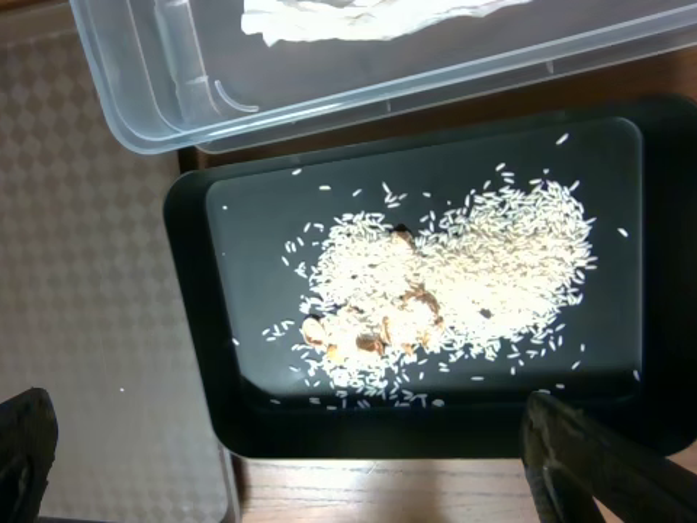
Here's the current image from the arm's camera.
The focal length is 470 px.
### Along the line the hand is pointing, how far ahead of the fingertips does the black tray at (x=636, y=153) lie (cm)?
17.7

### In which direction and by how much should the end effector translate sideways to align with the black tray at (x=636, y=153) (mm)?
186 to the right

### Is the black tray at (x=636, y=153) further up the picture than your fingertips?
yes

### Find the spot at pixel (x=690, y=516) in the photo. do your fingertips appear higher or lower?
higher

